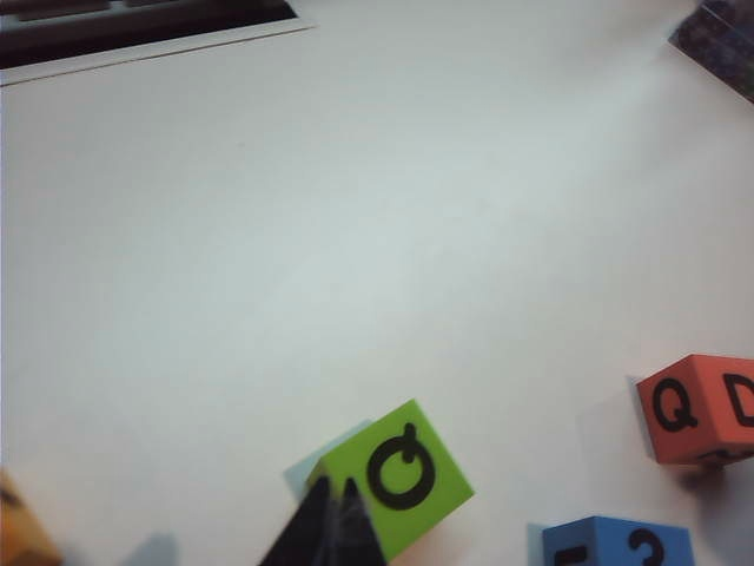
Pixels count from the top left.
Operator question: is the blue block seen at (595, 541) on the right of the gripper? yes
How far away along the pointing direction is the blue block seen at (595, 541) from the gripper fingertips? About 0.092m along the axis.
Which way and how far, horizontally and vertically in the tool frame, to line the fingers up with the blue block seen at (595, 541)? Move the gripper 0.102m to the right and 0.140m down.
